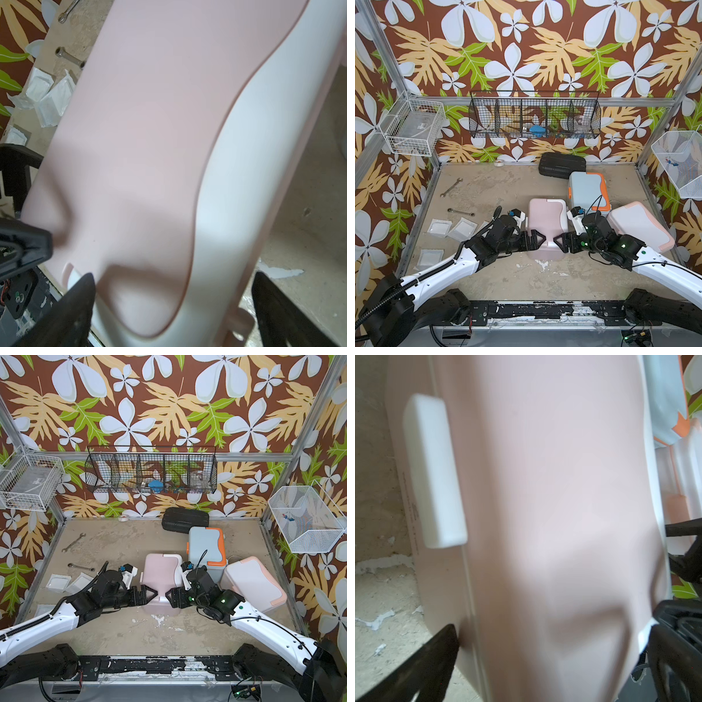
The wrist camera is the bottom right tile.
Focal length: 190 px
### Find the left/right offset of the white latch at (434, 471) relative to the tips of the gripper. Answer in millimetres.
36 to the left

